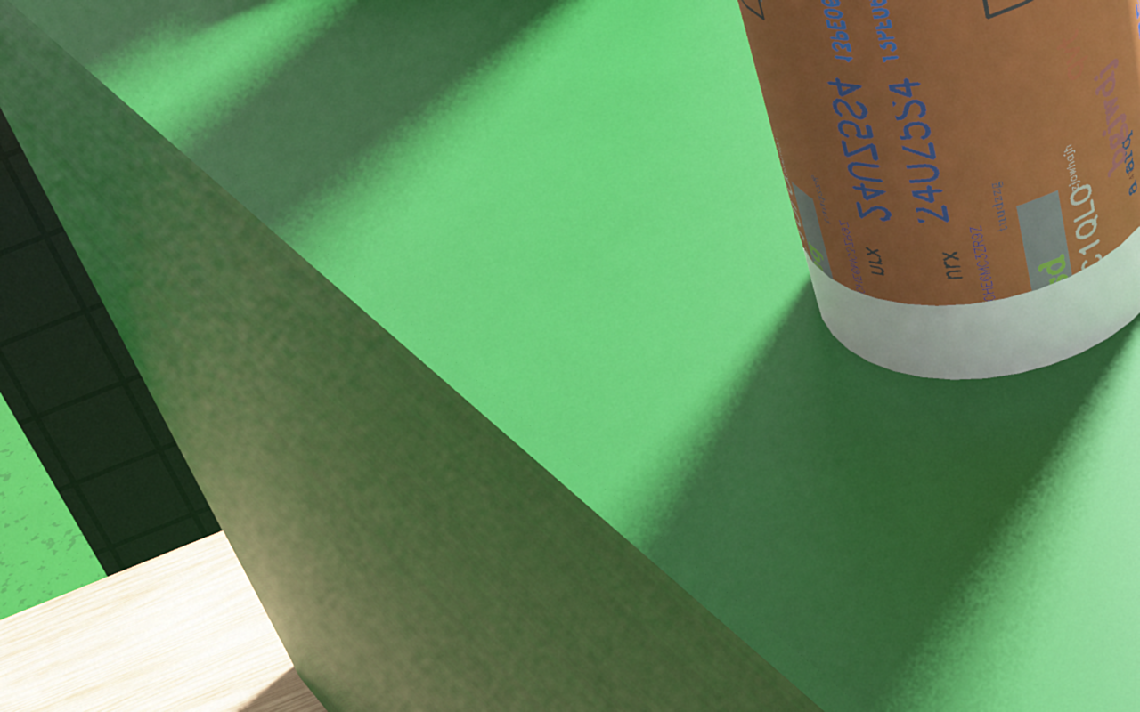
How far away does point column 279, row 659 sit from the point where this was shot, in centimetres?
Roughly 83.7 cm.
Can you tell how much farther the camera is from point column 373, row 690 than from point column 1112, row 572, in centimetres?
Roughly 37.2 cm.
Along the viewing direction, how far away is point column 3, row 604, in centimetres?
Roughly 190.5 cm.
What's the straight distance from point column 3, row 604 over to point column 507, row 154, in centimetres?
Roughly 159.0 cm.
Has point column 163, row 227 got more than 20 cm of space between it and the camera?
Yes.
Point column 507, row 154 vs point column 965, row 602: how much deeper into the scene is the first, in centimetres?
Roughly 12.3 cm.
